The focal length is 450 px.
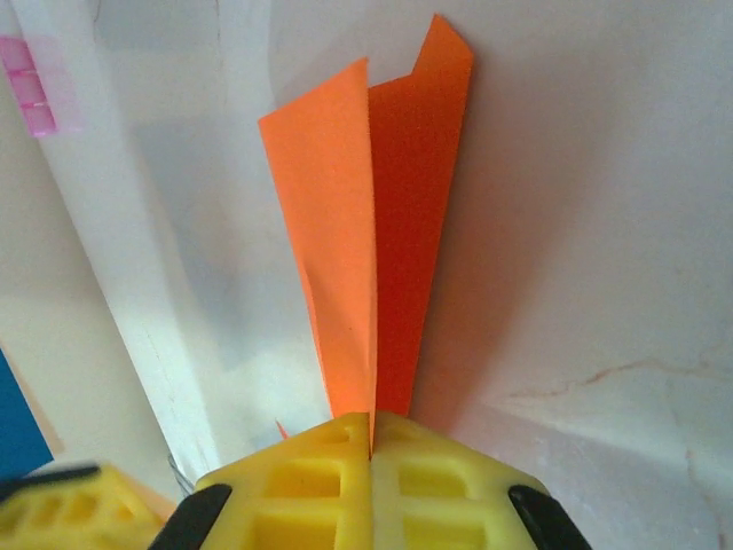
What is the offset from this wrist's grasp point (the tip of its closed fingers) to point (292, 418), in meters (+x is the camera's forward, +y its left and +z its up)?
(0.129, 0.037, -0.038)

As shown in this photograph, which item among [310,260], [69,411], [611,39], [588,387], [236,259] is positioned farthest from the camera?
[69,411]

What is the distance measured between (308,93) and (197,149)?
0.101 m

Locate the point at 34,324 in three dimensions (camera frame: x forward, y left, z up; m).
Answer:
(0.584, 0.432, -0.065)

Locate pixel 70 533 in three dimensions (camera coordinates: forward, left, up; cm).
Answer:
(13.0, 8.6, -7.5)

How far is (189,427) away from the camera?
0.464m

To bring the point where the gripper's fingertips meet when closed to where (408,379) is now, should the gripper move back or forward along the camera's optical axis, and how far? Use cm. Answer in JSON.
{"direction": "forward", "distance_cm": 3.4}

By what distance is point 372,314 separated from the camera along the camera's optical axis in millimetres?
122

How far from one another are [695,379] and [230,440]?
32.8 cm

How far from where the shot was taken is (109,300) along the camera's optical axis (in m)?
0.598

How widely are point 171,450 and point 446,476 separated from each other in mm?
680

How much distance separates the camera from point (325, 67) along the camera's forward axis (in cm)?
11.7

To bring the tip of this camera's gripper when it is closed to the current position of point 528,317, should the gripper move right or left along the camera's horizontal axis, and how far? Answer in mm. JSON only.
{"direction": "right", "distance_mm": 34}

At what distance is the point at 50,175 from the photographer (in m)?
0.596

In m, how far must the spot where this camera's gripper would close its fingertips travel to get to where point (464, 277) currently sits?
0.041

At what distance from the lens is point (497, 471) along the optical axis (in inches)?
2.66

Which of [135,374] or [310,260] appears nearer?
[310,260]

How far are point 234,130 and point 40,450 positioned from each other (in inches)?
24.78

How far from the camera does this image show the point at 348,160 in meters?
0.112

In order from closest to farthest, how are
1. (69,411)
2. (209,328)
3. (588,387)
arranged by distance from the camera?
(588,387) < (209,328) < (69,411)

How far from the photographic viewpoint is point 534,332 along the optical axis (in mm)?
96

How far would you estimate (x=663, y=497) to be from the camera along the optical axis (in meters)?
0.086

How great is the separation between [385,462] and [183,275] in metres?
0.245

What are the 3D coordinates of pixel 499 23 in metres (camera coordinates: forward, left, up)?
(0.079, -0.024, 0.044)

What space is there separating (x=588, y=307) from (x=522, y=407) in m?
0.033

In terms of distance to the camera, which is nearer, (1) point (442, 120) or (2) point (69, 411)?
(1) point (442, 120)

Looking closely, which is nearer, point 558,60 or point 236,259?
point 558,60
